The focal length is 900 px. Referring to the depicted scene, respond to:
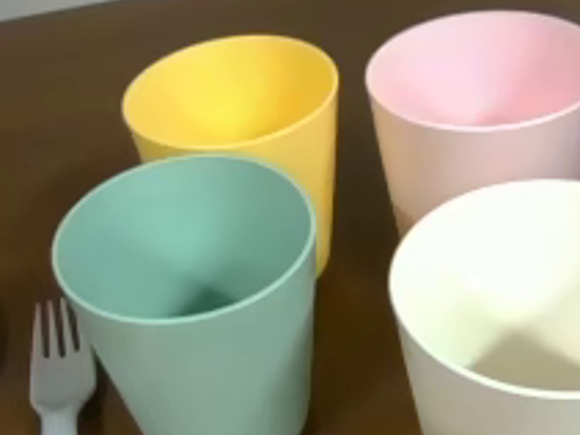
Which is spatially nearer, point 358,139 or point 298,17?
point 358,139

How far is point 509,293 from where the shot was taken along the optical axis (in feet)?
0.883

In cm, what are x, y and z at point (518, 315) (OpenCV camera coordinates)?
(6.6, 2.9, 27.4)

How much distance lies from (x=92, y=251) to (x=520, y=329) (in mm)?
132

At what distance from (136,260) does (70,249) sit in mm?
37

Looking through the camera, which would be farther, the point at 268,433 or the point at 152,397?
the point at 268,433

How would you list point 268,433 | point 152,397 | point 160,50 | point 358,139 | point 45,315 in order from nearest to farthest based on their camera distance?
point 152,397 → point 268,433 → point 45,315 → point 358,139 → point 160,50

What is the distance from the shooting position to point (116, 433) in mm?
311

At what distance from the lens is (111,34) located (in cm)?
57.1

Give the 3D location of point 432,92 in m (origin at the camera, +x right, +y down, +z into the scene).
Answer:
(0.051, -0.046, 0.340)

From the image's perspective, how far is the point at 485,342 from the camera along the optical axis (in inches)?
10.92

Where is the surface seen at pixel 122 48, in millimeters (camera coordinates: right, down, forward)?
(-105, -105, 550)

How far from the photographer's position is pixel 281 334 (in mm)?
251

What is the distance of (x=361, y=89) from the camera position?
1.559 feet

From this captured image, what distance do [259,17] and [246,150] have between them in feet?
0.934

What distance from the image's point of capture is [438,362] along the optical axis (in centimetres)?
21.2

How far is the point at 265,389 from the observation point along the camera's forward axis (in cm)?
26.4

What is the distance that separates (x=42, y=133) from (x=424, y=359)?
32.6 centimetres

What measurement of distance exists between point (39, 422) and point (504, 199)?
0.596ft

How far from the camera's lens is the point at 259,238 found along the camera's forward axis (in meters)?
0.294

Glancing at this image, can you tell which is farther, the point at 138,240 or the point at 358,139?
the point at 358,139

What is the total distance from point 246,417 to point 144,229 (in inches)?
2.75

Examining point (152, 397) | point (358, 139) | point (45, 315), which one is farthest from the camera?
point (358, 139)
